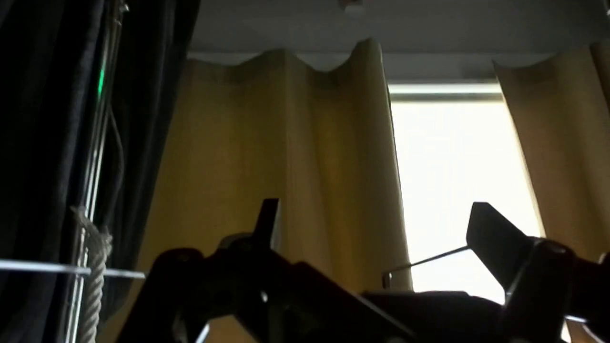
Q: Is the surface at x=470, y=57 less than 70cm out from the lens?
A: no
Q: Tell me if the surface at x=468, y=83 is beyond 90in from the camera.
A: no
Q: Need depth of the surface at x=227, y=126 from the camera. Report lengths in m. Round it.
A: I'd say 1.10m.
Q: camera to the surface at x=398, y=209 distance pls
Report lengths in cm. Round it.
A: Approximately 97cm.
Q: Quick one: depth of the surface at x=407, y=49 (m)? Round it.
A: Roughly 1.43m.
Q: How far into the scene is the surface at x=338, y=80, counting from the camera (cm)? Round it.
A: 121cm.
